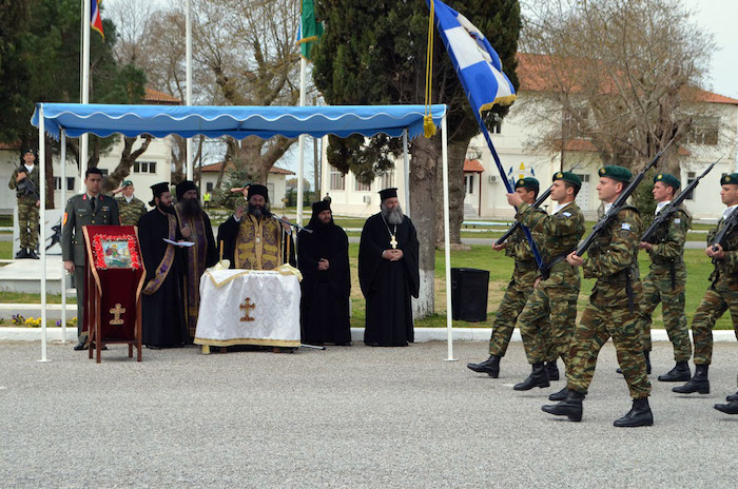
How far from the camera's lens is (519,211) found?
770 centimetres

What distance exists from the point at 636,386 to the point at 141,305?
6.06 meters

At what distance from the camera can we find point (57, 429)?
6.67 meters

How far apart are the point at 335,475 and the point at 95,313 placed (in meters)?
5.22

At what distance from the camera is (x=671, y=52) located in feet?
94.8

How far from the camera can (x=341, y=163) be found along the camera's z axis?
14961 millimetres

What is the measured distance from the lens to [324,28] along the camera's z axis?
558 inches

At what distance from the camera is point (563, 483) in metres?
5.45

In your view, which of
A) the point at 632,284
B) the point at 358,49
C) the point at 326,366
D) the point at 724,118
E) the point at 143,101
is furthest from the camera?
the point at 724,118

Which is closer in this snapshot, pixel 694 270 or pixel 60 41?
pixel 694 270

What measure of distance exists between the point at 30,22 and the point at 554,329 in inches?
1199

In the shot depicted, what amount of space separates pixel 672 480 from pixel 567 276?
108 inches

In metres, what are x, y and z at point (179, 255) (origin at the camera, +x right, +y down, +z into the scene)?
(-2.27, 0.13, 11.29)

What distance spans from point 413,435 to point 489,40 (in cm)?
851

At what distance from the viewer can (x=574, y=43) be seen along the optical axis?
2897 centimetres

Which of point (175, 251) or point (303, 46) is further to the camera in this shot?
point (303, 46)

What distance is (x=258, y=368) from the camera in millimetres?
9609

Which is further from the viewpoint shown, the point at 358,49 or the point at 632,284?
the point at 358,49

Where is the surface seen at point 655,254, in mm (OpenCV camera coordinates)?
(2800, 98, 9195)

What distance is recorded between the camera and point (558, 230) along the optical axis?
777cm

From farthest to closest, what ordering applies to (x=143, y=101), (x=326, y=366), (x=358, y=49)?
(x=143, y=101)
(x=358, y=49)
(x=326, y=366)

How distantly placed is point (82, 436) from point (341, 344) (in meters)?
5.43

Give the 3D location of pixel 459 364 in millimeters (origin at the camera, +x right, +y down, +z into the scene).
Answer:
(970, 1287, 10109)
